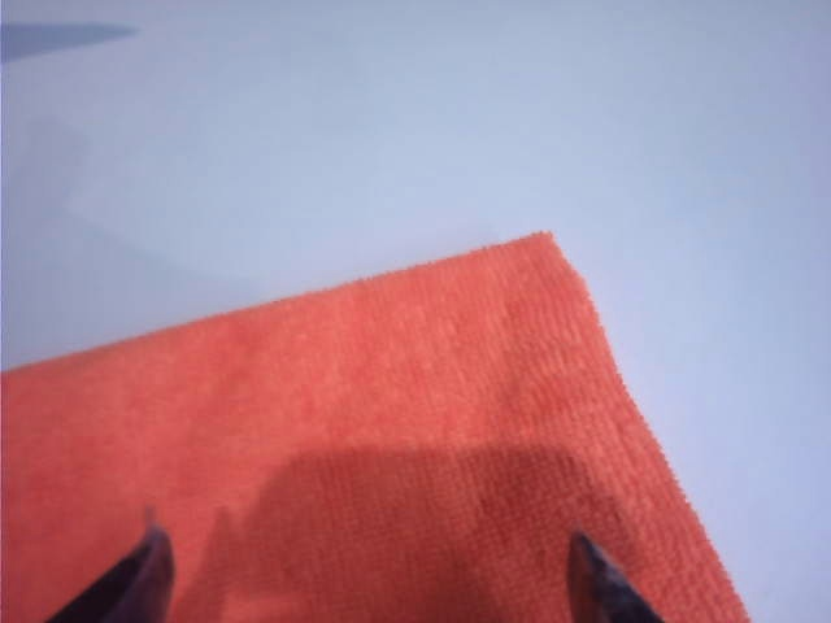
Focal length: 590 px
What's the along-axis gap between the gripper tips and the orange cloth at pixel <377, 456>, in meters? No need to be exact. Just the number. 0.04
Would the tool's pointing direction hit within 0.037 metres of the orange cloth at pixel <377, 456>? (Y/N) Y
